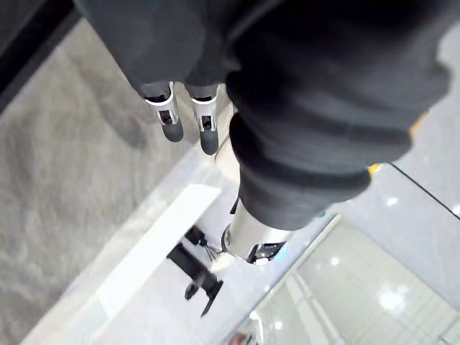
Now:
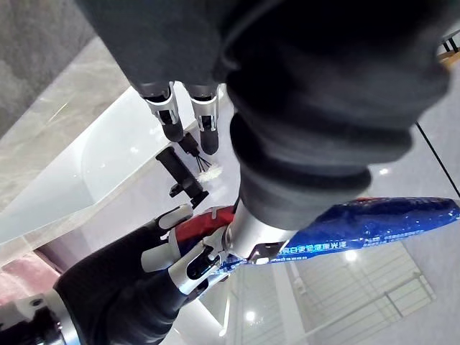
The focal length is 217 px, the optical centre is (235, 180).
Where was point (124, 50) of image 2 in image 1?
on the gripper
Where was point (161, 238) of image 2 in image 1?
out of view
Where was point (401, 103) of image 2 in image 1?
on the gripper
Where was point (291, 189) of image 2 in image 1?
on the gripper
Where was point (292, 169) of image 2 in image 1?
on the gripper
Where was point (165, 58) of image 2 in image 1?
on the gripper
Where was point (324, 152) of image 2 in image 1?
on the gripper
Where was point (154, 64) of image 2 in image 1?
on the gripper
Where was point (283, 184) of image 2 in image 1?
on the gripper
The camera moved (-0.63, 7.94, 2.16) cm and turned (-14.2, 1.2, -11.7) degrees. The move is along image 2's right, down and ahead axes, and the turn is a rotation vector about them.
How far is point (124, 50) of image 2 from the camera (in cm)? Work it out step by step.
Same point in image 1: it moves with the camera, so can't triangulate
Depth by eye ~ 7.2 cm
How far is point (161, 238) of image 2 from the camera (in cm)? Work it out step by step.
Same point in image 1: out of view, so can't triangulate
Depth by eye ~ 14.3 cm
